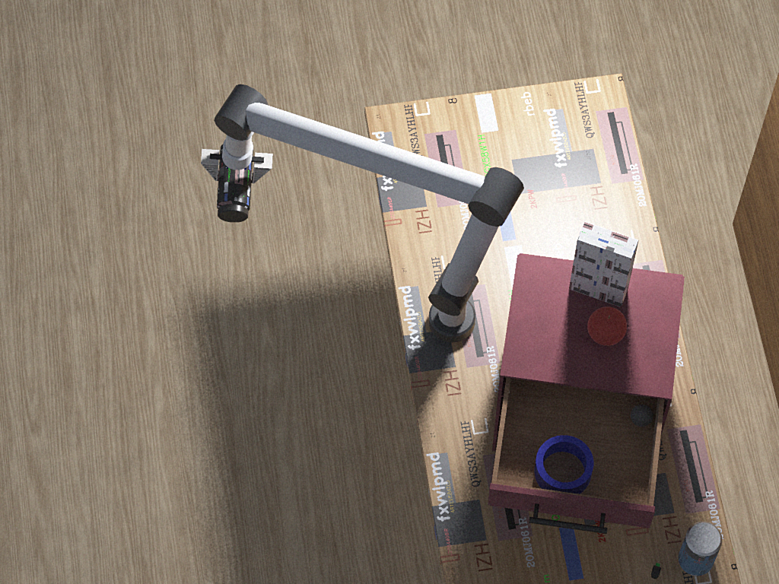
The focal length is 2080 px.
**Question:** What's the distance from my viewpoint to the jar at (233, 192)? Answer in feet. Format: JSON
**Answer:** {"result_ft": 13.1}

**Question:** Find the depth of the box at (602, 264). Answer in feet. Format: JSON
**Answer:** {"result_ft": 11.8}

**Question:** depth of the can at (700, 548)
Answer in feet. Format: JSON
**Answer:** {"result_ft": 12.3}

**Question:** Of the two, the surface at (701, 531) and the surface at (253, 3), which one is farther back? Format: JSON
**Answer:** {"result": "surface at (253, 3)"}

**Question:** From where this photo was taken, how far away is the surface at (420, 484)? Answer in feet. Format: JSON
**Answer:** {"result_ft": 15.7}

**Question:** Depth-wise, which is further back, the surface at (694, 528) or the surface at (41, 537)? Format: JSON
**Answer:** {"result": "surface at (41, 537)"}

